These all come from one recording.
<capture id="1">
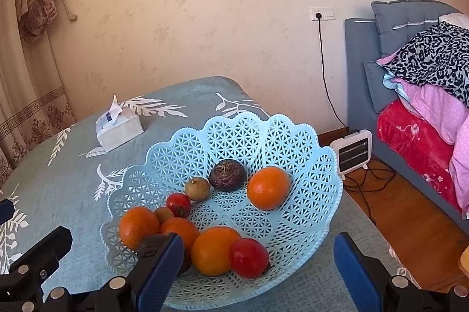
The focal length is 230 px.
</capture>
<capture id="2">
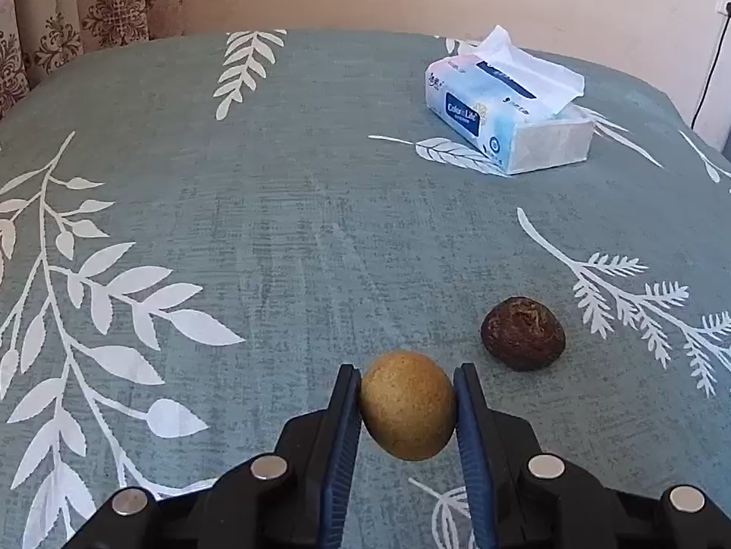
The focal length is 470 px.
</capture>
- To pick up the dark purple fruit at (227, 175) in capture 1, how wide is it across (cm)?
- 4.0 cm
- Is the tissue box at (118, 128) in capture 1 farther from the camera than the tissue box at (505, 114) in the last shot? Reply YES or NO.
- YES
